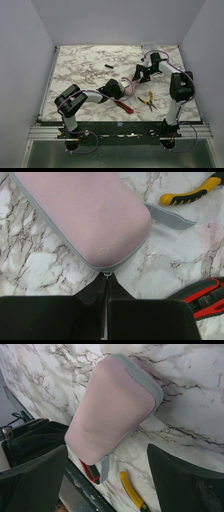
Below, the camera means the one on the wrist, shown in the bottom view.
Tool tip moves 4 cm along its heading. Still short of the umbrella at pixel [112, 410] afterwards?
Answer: no
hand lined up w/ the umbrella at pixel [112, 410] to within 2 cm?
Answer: no
